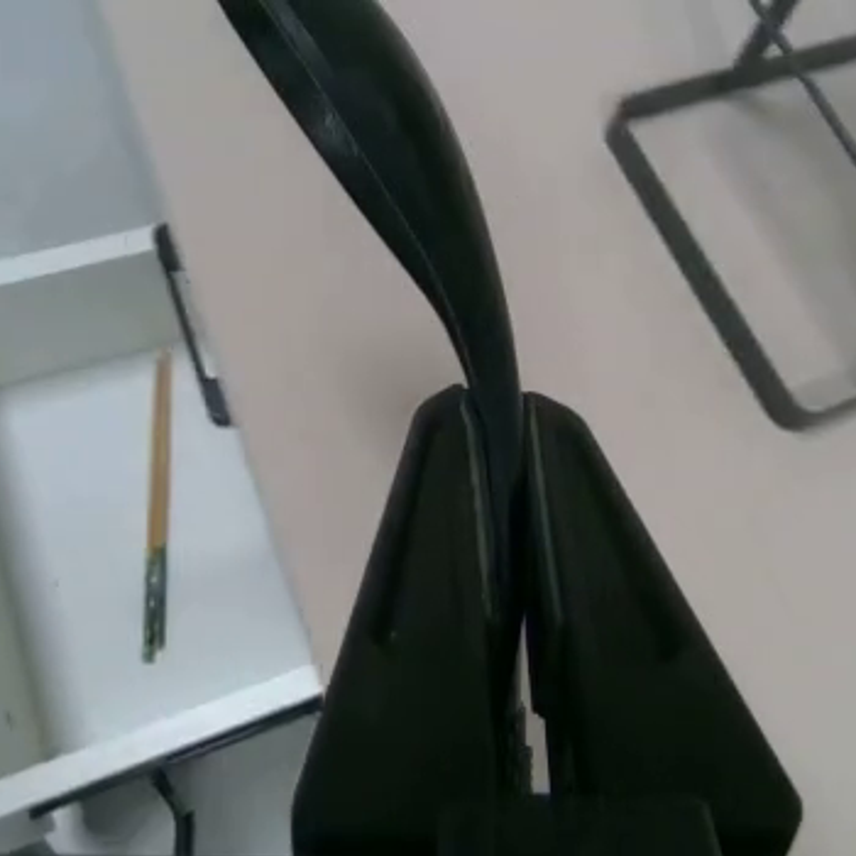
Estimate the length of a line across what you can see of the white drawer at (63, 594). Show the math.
Physical size ≈ 33.4 cm
Edge pixels: (2, 261), (97, 780)
Apparent size = √((97 − 2)² + (780 − 261)²) = 528 px
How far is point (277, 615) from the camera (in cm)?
60.6
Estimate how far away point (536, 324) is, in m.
0.268
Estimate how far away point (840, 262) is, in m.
0.309
